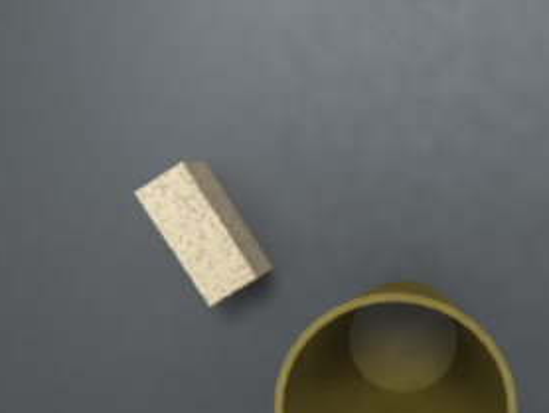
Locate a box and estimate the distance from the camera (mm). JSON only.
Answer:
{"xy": [204, 230], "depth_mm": 320}

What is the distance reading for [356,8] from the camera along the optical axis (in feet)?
1.089

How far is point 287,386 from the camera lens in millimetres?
243

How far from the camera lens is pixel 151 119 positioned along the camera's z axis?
0.359m

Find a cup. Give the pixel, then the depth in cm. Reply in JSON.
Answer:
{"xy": [395, 406], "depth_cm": 31.8}

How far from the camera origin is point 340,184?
33.8 centimetres
